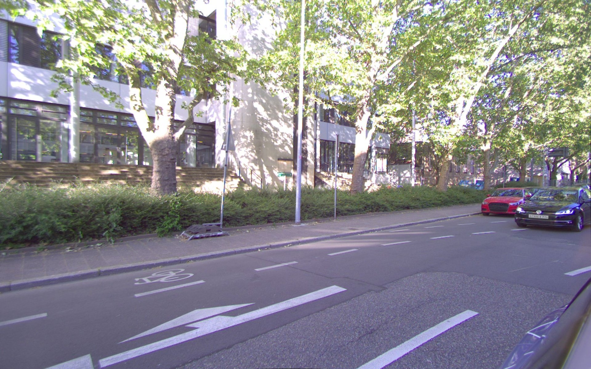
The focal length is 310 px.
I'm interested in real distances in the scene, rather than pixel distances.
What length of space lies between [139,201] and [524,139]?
3562cm

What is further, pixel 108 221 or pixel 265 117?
pixel 265 117

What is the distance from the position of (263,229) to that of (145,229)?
10.8ft

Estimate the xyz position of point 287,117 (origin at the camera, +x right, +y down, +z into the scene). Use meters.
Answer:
(-0.28, -4.13, 20.75)

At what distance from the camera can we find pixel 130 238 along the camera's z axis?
7.32 m

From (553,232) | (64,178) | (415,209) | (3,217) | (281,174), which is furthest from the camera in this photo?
(281,174)

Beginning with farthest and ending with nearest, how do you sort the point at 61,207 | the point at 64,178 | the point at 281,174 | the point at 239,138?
the point at 281,174
the point at 239,138
the point at 64,178
the point at 61,207

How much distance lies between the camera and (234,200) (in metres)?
10.4

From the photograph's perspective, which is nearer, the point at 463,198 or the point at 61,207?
the point at 61,207

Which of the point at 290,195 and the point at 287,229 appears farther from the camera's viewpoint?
the point at 290,195

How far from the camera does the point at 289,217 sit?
1078cm

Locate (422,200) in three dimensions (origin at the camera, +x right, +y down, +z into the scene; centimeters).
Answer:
(725, 101, 1688)

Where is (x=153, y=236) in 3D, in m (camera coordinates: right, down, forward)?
(-3.44, 1.33, 7.63)

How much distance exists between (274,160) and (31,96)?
1345cm

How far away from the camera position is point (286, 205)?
1085cm

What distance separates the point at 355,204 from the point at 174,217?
25.5 ft

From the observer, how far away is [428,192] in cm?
1838

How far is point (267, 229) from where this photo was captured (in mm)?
9360

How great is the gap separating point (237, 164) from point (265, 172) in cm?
183

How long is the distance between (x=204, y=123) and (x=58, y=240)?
1673 cm

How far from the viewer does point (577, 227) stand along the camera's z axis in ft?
33.0

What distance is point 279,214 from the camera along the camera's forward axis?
10.4 m

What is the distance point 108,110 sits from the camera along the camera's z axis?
60.2ft
